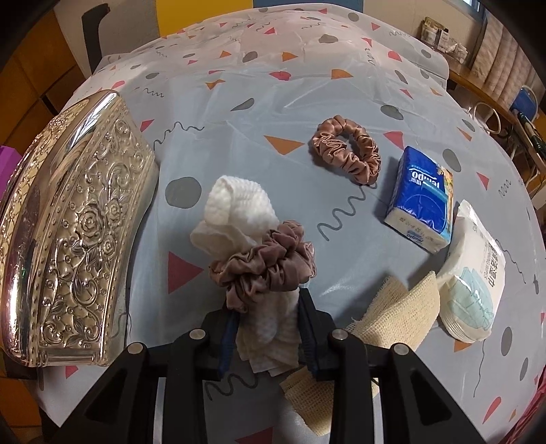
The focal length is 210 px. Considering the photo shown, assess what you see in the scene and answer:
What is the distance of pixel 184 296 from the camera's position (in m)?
0.13

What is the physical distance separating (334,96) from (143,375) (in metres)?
0.28

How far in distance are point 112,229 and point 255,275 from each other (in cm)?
9.7

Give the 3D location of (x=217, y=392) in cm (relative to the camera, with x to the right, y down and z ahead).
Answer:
(-3.2, 9.7, 10.4)

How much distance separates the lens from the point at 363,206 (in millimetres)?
148

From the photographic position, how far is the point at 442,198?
11.7cm

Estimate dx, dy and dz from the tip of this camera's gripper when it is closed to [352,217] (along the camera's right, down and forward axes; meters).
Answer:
(0.060, -0.052, 0.016)

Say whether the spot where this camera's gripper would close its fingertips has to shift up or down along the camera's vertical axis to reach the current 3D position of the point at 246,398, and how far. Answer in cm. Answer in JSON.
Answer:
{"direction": "down", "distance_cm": 6.2}

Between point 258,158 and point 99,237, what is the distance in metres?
0.14

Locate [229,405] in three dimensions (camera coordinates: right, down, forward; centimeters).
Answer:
(-2.5, 10.5, 10.0)

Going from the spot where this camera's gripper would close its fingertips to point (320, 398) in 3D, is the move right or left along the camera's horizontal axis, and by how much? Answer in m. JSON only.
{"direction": "right", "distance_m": 0.024}

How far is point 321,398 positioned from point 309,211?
4.71 inches

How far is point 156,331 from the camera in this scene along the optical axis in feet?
0.39

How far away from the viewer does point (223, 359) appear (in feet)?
0.22

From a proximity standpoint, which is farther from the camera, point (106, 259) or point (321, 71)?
point (321, 71)

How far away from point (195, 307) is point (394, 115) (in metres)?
0.28

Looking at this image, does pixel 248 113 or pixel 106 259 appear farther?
pixel 248 113

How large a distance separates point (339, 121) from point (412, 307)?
0.534 feet

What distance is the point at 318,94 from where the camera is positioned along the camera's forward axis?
0.636 feet

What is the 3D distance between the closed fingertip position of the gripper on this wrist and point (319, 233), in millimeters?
54

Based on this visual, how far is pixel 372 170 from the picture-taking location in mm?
143

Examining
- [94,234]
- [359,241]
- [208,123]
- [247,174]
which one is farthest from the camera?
[208,123]

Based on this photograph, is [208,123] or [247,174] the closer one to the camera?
[247,174]

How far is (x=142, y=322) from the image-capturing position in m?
0.12

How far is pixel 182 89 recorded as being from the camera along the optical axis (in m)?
0.22

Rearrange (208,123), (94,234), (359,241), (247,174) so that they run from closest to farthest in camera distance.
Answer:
(94,234) < (359,241) < (247,174) < (208,123)

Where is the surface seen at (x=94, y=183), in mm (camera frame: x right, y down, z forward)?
(-100, -32, 87)
